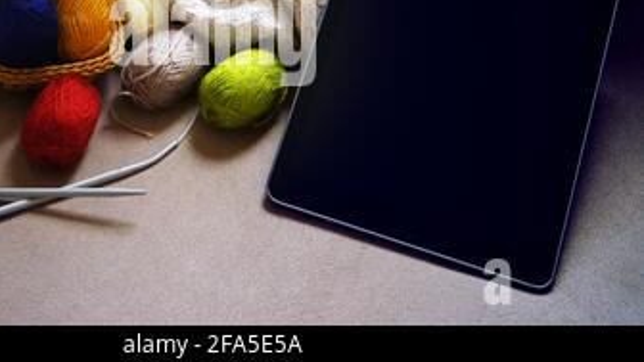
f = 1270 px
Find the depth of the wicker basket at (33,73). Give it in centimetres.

Around 84.9 centimetres

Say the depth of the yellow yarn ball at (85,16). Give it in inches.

Around 33.6 inches

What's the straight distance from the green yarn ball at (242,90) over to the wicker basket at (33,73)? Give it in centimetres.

Around 14.0 centimetres

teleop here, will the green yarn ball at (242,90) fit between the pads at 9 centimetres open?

Yep

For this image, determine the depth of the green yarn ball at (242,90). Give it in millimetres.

Around 840 millimetres

